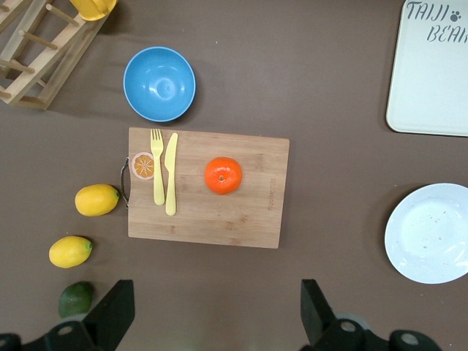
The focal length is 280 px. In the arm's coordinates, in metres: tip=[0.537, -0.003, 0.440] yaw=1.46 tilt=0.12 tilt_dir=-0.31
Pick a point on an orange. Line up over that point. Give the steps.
Orange: at (223, 171)
Spot straight below the gripper: (235, 170)
Offset right in the picture ≈ -0.023 m
Offset up in the picture ≈ -0.001 m
Picture right, in the arm's axes = (cos(yaw), sin(yaw)) = (cos(1.46), sin(1.46)) = (0.111, 0.994)
Picture up, in the arm's axes = (-sin(yaw), cos(yaw)) = (-0.994, 0.111)
Move = offset right × picture right + offset up × picture up = -0.023 × (0.111, 0.994) + (-0.001) × (-0.994, 0.111) = (-0.002, -0.023) m
Goal = tip + move = (0.537, -0.003) + (-0.002, -0.023) = (0.535, -0.026) m
Distance to move = √((-0.002)² + (-0.023)²) = 0.023 m
Already lined up (within 0.02 m)? 0.023 ≥ 0.02, so no
